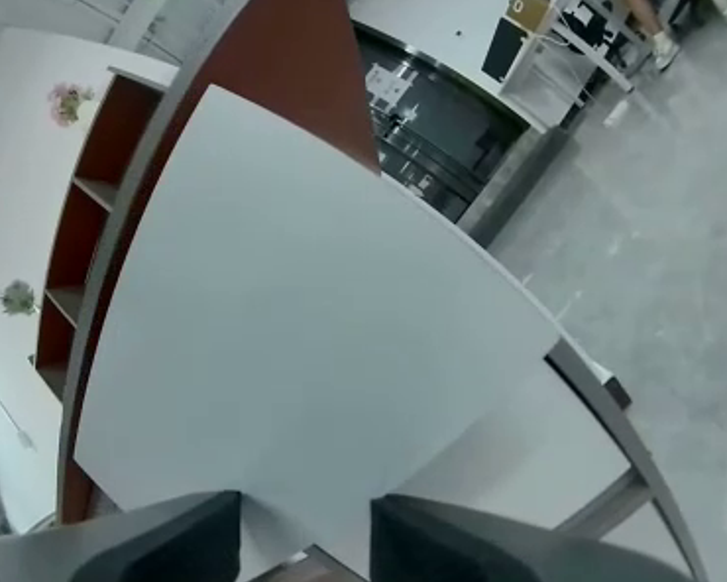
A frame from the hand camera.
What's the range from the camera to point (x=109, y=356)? Approx. 82 mm.
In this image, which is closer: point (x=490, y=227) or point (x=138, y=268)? Point (x=138, y=268).
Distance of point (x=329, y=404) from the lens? Approx. 77 mm.
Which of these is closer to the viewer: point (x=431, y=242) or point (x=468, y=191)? Point (x=431, y=242).
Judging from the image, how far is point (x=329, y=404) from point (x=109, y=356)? Approx. 84 mm.
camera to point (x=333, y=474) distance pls Approx. 80 mm.
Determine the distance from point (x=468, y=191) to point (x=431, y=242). Approx. 3160 mm.
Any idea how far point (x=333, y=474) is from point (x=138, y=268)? Approx. 91 mm.
